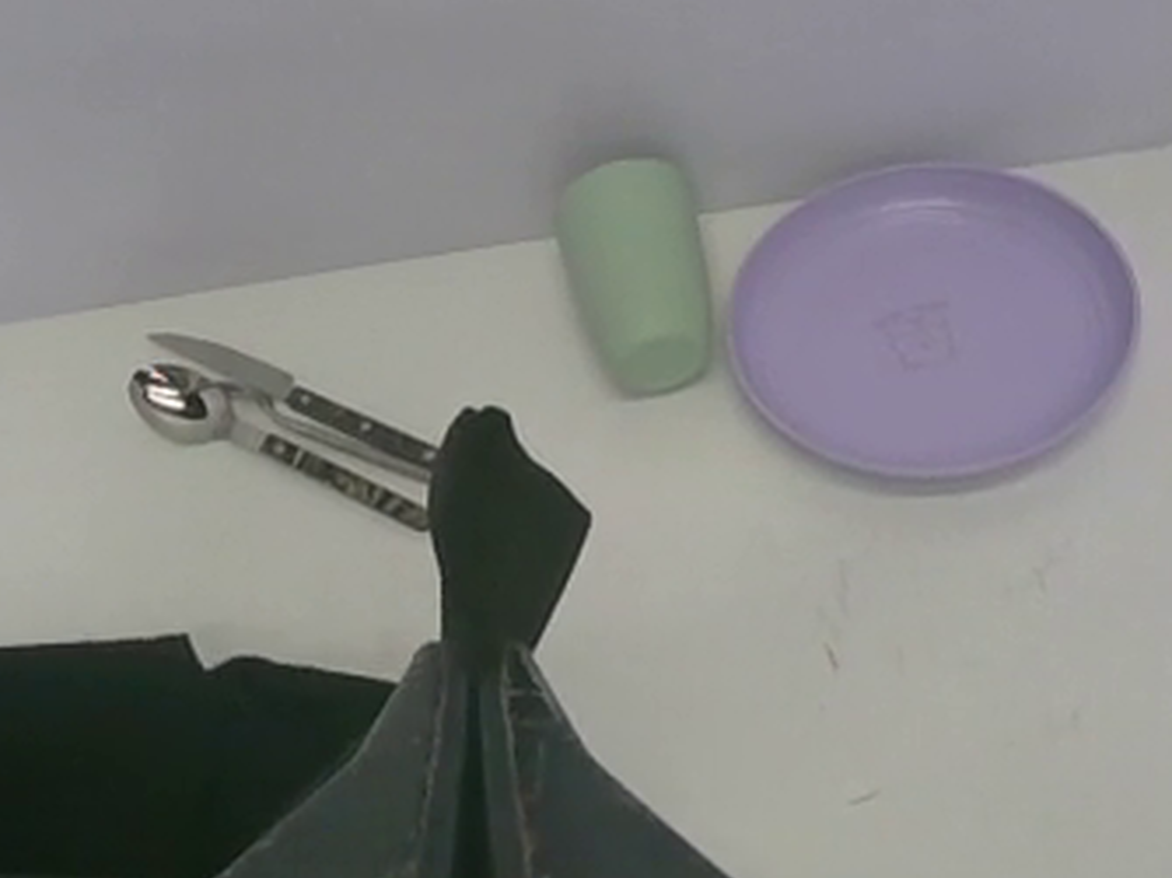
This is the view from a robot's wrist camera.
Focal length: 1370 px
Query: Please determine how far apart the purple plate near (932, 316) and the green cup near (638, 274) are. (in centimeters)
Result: approximately 16 cm
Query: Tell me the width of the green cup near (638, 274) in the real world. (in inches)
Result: approximately 3 in
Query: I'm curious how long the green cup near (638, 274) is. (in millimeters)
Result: approximately 126 mm
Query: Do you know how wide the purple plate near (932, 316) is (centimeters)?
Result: approximately 20 cm
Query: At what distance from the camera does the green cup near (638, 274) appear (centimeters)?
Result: approximately 71 cm
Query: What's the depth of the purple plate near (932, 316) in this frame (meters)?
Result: approximately 0.71 m
